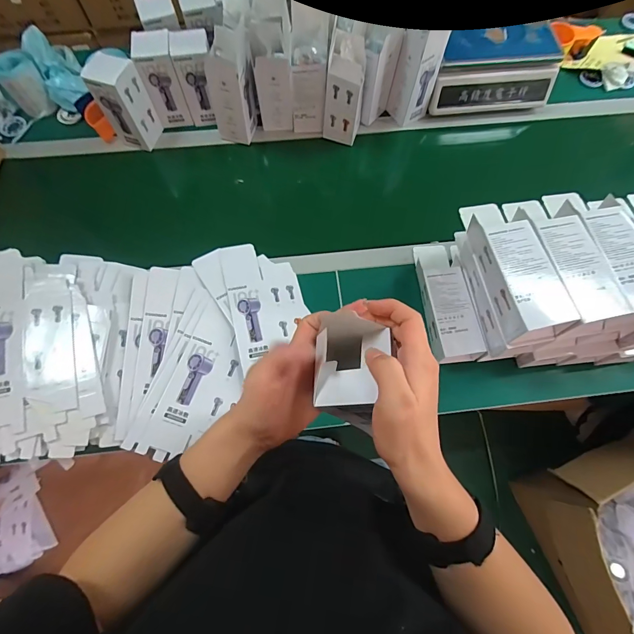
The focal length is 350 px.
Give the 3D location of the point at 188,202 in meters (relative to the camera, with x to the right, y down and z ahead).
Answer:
(-0.347, -0.310, 0.962)

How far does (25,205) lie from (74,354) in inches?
17.90

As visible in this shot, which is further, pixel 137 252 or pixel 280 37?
pixel 137 252

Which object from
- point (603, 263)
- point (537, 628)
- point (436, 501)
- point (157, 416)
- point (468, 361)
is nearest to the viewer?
point (436, 501)

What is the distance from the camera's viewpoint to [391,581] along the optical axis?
0.912 feet

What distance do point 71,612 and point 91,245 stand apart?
81.8 centimetres

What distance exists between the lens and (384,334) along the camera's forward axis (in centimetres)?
33.1

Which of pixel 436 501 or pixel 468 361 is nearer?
pixel 436 501

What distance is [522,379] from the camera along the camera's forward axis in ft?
2.188

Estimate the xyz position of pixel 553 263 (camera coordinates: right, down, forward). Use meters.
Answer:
(0.330, -0.075, 0.495)

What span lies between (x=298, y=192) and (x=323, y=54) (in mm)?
290

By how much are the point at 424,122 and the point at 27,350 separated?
0.936 m

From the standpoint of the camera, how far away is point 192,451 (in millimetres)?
345

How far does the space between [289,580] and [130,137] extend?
2.861 feet

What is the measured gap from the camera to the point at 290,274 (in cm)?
70.7

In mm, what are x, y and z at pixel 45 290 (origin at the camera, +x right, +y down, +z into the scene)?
(-450, -43, 587)

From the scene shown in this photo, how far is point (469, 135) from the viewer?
3.028 feet

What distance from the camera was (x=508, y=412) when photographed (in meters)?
1.334

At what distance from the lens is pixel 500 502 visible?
1.258m

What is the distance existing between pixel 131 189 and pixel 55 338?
46.9cm

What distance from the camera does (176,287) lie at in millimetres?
667

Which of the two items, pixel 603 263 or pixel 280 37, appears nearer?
pixel 603 263

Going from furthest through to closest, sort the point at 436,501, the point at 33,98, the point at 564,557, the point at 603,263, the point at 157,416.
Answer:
the point at 564,557, the point at 33,98, the point at 157,416, the point at 603,263, the point at 436,501
